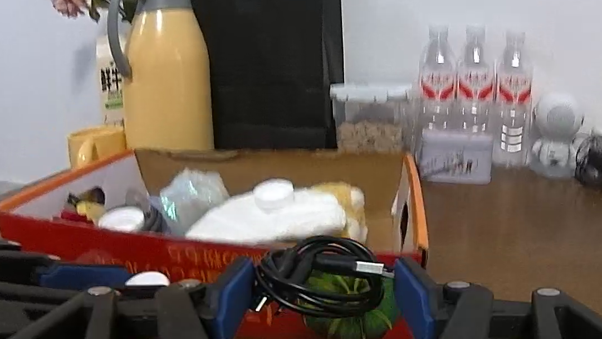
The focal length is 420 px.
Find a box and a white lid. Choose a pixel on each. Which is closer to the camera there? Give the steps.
Box: pixel (386, 178), depth ≈ 42.8 cm
White lid: pixel (272, 193), depth ≈ 30.1 cm
Comparison: 30.1 < 42.8
Answer: white lid
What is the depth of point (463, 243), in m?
0.373
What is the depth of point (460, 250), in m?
0.360
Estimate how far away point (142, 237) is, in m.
0.228
